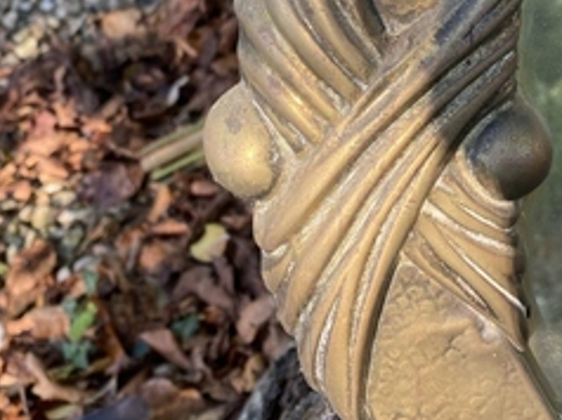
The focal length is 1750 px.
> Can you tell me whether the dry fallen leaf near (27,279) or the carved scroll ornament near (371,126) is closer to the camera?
The carved scroll ornament
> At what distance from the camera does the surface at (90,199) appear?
967 mm
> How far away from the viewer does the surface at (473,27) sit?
523 mm
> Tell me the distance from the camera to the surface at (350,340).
545 mm
